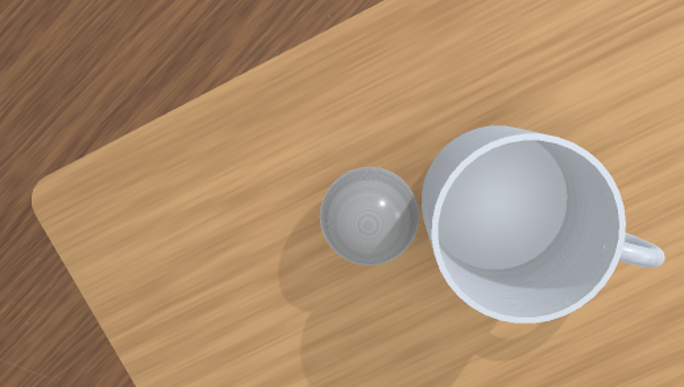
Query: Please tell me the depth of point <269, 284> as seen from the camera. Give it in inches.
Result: 17.2 inches
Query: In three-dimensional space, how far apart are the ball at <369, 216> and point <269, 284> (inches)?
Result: 4.0 inches
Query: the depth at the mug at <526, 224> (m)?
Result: 0.418 meters
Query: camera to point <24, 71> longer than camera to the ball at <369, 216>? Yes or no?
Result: yes
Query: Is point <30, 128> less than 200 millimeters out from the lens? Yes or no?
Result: no
